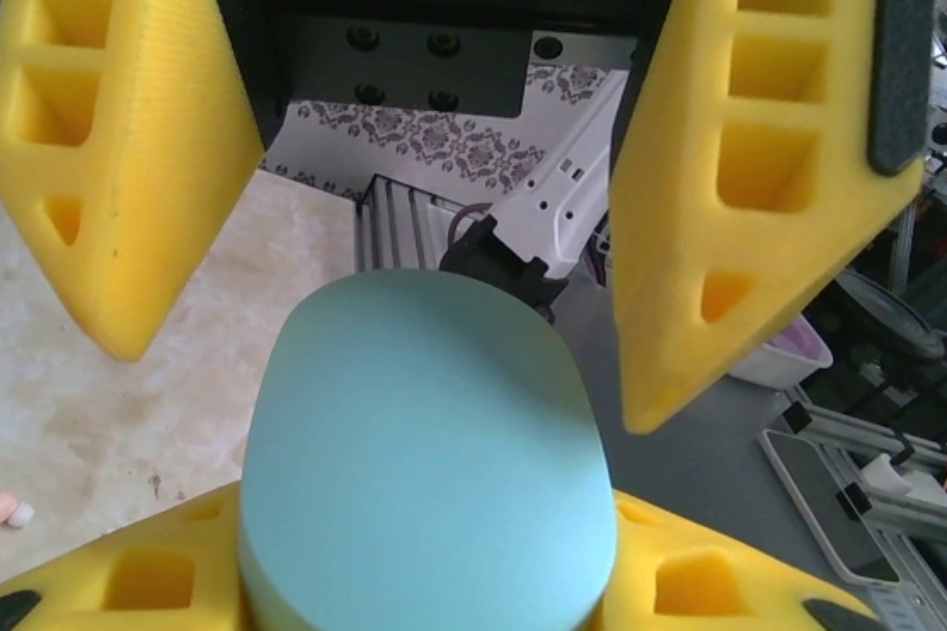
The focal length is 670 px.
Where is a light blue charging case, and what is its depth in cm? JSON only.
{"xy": [430, 529], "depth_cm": 6.5}
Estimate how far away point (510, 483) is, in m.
0.069
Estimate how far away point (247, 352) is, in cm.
49.5
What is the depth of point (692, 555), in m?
0.071
